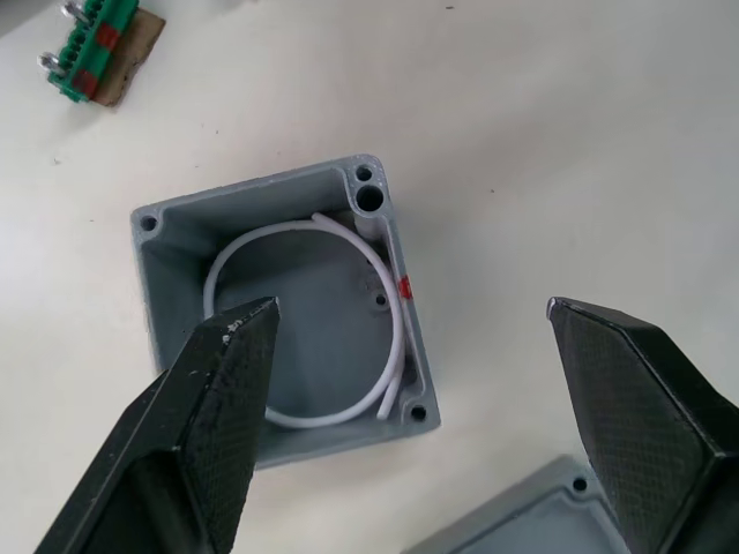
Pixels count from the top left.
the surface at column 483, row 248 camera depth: 5.7 in
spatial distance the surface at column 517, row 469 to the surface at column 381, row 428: 1.9 in
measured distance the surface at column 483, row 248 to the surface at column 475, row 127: 1.7 in
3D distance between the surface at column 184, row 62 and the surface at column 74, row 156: 2.0 in
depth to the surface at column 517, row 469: 5.5 in
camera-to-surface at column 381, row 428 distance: 4.9 in
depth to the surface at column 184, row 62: 6.4 in
